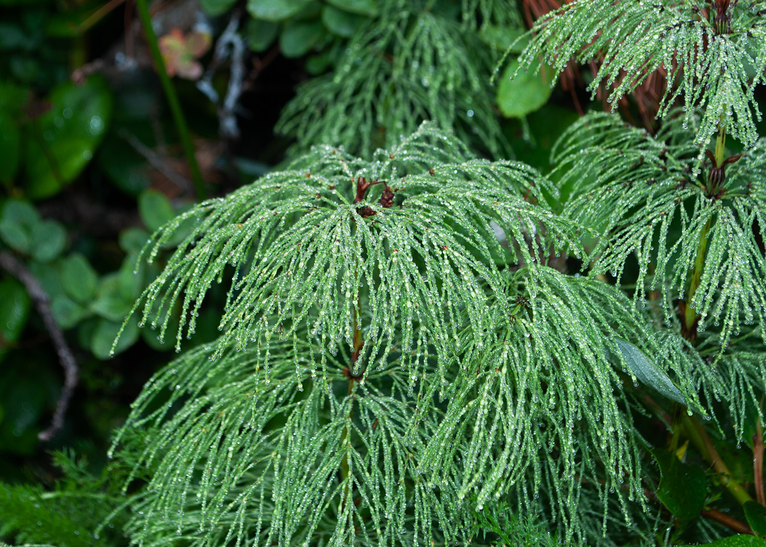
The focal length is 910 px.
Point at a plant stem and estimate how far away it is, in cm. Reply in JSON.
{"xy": [694, 285], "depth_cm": 30.6}
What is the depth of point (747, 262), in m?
0.281
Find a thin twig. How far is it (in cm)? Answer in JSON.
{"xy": [713, 516], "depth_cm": 31.6}
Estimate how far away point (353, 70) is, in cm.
44.4
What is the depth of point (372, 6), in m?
0.434
